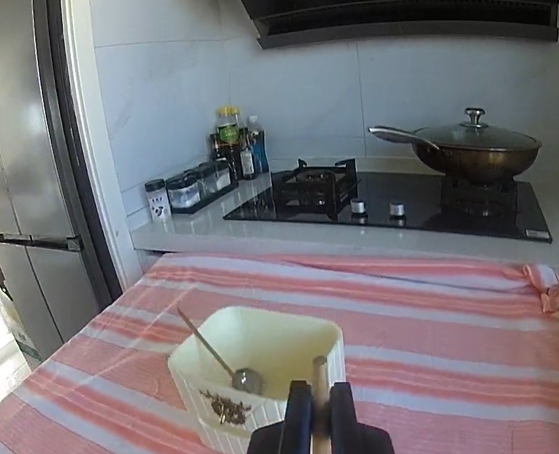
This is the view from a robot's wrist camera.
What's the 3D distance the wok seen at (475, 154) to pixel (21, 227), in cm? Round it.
144 centimeters.

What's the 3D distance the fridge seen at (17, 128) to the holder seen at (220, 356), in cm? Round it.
108 centimeters.

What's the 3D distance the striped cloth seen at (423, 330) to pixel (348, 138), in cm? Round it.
85 centimeters.

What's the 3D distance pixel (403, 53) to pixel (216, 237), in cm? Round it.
78 centimeters.

